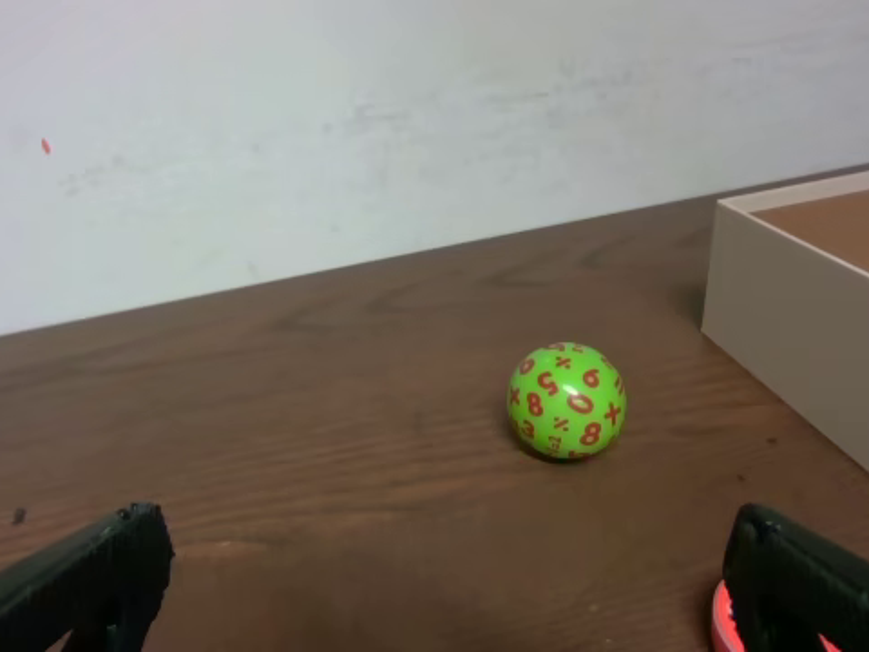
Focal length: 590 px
Q: 15 cm of clearance, enough for the green numbered ball? Return a boolean.
A: true
Q: From where this photo was taken, how far away is the green numbered ball? Give it in centimetres. Leave out the unit.
A: 30.9
